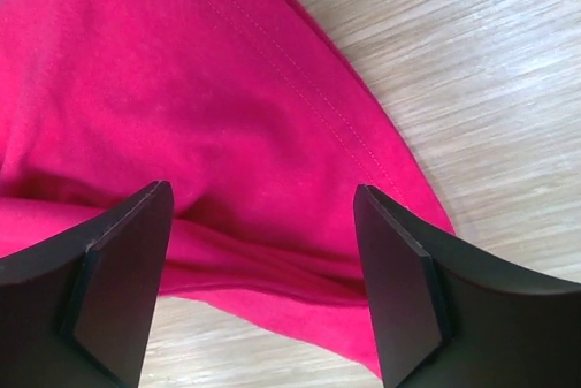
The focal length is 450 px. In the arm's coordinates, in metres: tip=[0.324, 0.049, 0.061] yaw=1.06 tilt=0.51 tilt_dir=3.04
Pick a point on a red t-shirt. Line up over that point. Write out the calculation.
Red t-shirt: at (188, 73)
Going straight down, the gripper lands at: (284, 144)
Error right in the image ≈ -0.039 m
Error up in the image ≈ 0.029 m
Image right, in the arm's axes = (cos(yaw), sin(yaw)) = (cos(1.06), sin(1.06)) = (0.489, 0.872)
Image up, in the arm's axes = (-sin(yaw), cos(yaw)) = (-0.872, 0.489)
Move = error right × image right + error up × image up = -0.039 × (0.489, 0.872) + 0.029 × (-0.872, 0.489) = (-0.044, -0.020) m
Goal = tip + move = (0.324, 0.049) + (-0.044, -0.020) = (0.280, 0.029) m
Length of the move = √((-0.044)² + (-0.020)²) = 0.048 m
Lined up before moving (within 0.02 m)? 0.048 ≥ 0.02, so no
